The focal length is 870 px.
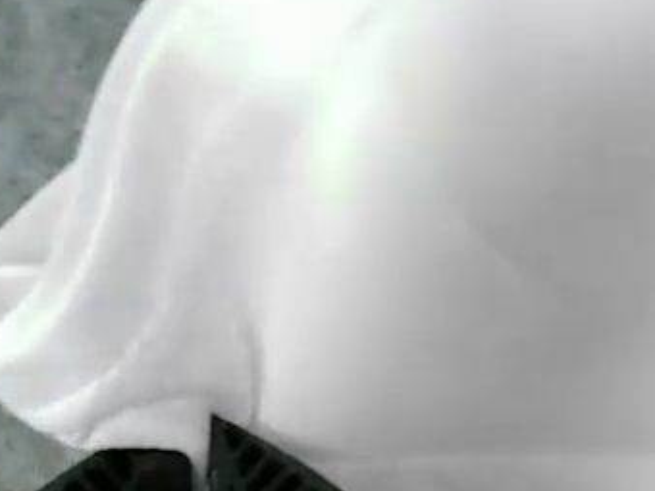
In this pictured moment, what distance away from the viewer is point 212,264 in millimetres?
132

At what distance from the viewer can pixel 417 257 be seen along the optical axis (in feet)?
0.43

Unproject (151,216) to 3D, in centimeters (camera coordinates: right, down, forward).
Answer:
(-2.6, -0.4, 12.7)

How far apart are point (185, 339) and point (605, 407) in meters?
0.07

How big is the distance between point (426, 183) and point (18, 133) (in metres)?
0.06

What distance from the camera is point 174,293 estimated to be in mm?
134

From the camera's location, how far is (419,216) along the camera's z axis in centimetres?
12.7

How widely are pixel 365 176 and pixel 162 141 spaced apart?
0.094ft

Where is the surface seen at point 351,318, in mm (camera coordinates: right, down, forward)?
(4, 11, 135)

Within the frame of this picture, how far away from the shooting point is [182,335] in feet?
0.45

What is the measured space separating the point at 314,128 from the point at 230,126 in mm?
12

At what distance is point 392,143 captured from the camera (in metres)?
0.12

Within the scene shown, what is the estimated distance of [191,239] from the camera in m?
0.13

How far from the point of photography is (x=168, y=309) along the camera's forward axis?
0.13 m

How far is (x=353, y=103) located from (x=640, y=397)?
66 mm

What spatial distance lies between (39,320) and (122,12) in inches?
1.98

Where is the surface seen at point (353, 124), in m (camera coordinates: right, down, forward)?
(0.003, -0.016, 0.121)

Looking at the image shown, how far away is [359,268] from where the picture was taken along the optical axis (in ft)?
0.43
